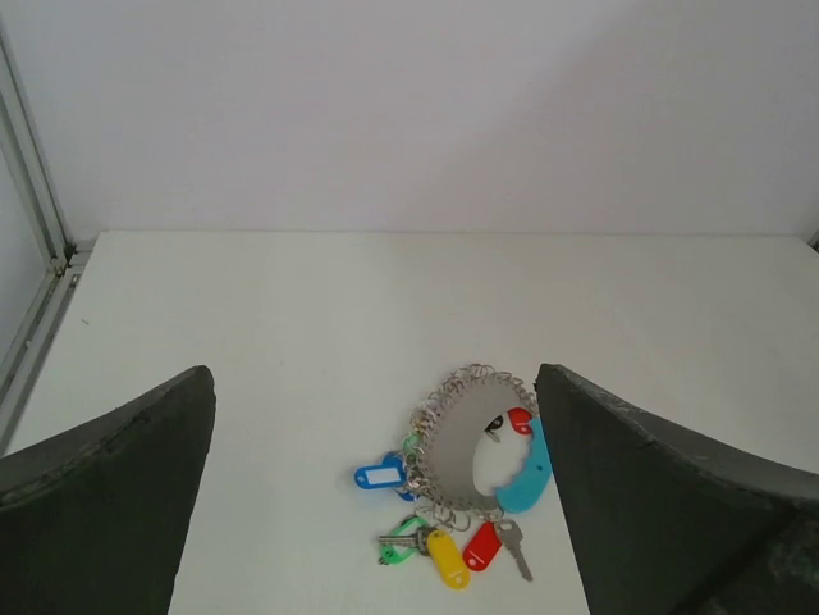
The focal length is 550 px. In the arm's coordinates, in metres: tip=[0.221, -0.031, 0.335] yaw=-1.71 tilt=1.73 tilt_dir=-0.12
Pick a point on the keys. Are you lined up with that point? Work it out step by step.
Keys: at (448, 560)
Where the gripper would land, going straight down: below the picture
Gap right in the picture ≈ 0.087 m
Gap up in the picture ≈ 0.101 m
Picture right, in the arm's axes = (cos(yaw), sin(yaw)) = (cos(-1.71), sin(-1.71)) = (-0.139, -0.990)
Picture up, in the arm's axes = (-sin(yaw), cos(yaw)) = (0.990, -0.139)
Move = gap right × picture right + gap up × picture up = 0.087 × (-0.139, -0.990) + 0.101 × (0.990, -0.139) = (0.088, -0.100) m
Goal = tip + move = (0.221, -0.031) + (0.088, -0.100) = (0.309, -0.131) m
Distance to move = √(0.088² + (-0.100)²) = 0.133 m
Lined up (within 0.02 m)? 0.133 ≥ 0.02, so no
